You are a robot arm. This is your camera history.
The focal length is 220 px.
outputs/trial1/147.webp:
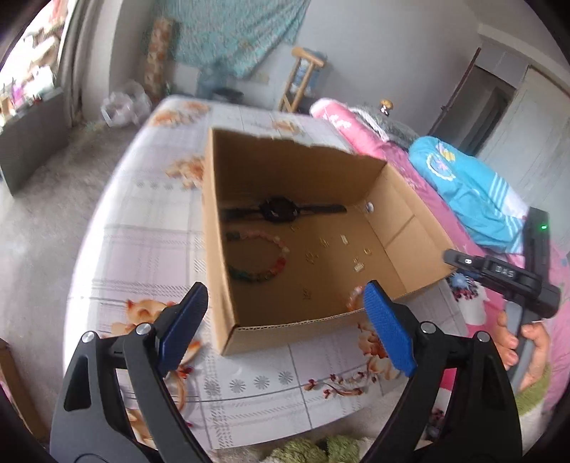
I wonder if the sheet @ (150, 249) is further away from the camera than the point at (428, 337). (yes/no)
yes
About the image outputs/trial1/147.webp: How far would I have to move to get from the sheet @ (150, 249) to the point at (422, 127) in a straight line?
321.6 cm
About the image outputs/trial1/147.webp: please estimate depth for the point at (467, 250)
44.9 cm
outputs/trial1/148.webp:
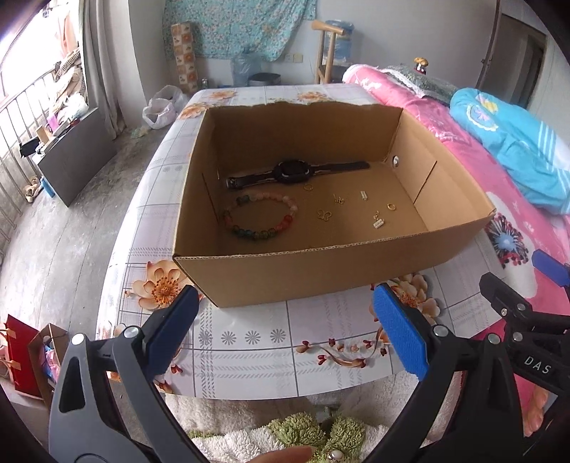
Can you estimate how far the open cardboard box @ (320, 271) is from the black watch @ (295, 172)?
19.0 cm
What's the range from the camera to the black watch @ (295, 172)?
31.1 cm
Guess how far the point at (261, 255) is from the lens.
12.5 cm
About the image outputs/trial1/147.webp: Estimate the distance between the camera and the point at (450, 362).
5.4 cm
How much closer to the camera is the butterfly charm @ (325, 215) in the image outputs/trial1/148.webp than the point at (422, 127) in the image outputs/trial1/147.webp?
204.4 cm
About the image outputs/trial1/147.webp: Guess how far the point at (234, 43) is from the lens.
136.7 cm
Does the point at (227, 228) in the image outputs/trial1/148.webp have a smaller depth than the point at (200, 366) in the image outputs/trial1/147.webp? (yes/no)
no
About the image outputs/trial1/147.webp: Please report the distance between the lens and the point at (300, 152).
28.6 cm
